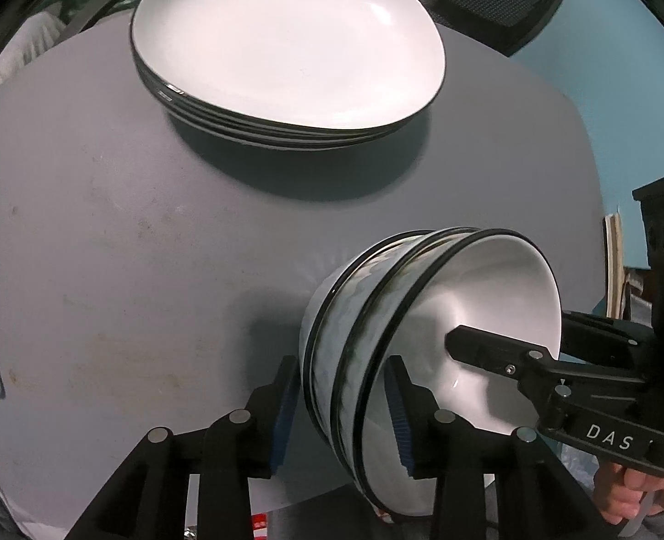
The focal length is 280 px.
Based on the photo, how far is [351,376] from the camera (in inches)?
3.36

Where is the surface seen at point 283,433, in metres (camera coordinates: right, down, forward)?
(-0.016, 0.050, 0.076)

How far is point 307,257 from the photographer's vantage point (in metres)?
0.146

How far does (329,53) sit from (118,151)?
127mm

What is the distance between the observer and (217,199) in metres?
0.128

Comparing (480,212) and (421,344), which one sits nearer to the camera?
(421,344)

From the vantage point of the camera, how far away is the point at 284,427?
79 millimetres

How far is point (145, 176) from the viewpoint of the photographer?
11.3 cm

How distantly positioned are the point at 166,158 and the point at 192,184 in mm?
21

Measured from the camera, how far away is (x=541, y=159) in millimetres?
234

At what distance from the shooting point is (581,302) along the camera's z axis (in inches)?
11.55

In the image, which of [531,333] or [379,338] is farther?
[531,333]

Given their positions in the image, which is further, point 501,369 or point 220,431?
point 501,369

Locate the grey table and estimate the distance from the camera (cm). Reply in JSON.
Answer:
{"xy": [113, 256], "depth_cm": 10.9}

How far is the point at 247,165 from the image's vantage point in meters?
0.132

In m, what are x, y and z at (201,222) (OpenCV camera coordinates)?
(-0.063, -0.024, 0.125)

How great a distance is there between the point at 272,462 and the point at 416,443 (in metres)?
0.040

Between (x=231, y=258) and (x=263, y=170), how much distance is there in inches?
1.86
